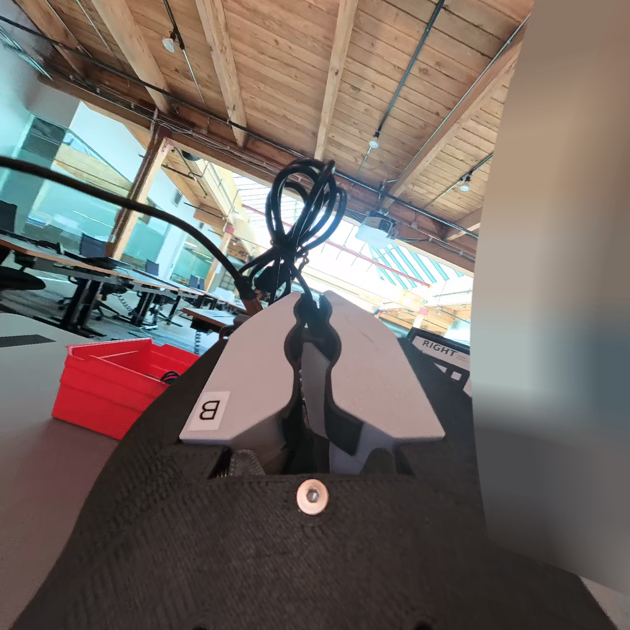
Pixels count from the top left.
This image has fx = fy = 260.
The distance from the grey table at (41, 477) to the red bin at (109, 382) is 11.8 cm.
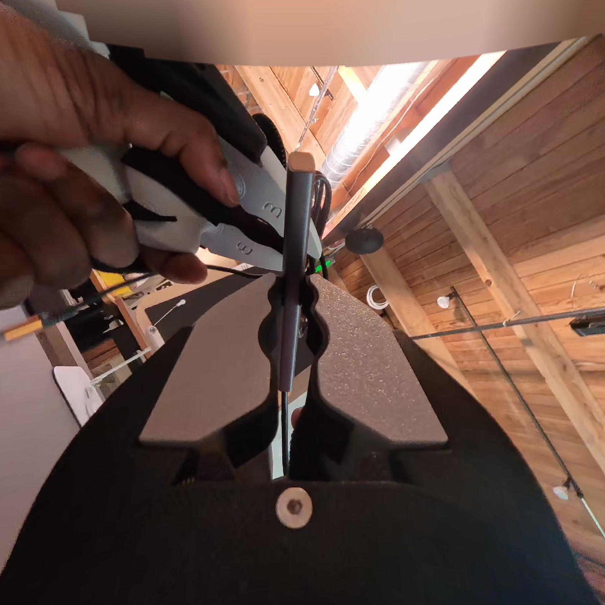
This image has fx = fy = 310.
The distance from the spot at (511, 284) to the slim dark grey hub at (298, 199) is 303.5 cm.
